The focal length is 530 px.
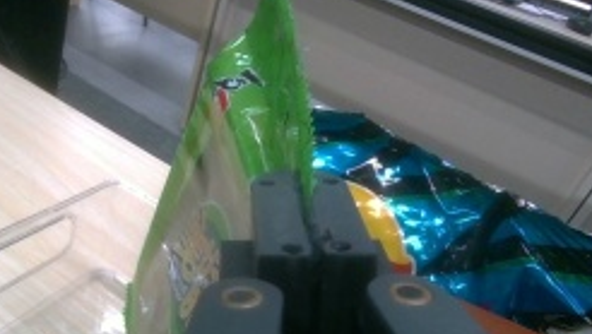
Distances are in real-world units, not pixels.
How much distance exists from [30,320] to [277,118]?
10.29 inches

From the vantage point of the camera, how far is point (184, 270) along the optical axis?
0.557ft

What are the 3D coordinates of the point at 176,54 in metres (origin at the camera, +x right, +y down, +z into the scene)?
(-0.575, -0.542, 2.479)

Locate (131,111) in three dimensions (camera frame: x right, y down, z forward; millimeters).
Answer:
(-608, -203, 1882)

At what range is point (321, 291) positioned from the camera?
7.9 centimetres

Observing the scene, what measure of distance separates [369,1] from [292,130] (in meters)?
1.429

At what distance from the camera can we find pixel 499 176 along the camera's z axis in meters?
1.499

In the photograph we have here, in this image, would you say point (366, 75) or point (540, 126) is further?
point (366, 75)

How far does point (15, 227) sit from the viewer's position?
26.2 centimetres

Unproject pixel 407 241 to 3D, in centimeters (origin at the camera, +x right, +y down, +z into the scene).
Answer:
(3.7, 2.5, 18.2)

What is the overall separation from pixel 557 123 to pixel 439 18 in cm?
62.3

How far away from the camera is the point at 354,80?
155.5 centimetres

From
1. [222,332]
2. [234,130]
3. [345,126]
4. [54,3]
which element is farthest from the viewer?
[54,3]

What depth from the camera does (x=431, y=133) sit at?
152.7 centimetres

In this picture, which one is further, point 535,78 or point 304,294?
point 535,78

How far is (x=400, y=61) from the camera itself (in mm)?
1483

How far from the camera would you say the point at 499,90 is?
1.411 metres

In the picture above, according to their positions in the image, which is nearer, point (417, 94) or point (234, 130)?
point (234, 130)

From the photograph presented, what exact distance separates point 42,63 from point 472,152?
1214mm

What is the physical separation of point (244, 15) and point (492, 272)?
155.1cm

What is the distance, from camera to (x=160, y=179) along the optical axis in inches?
18.78

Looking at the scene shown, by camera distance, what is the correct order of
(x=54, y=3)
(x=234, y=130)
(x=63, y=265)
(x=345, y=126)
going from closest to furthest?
(x=234, y=130), (x=345, y=126), (x=63, y=265), (x=54, y=3)
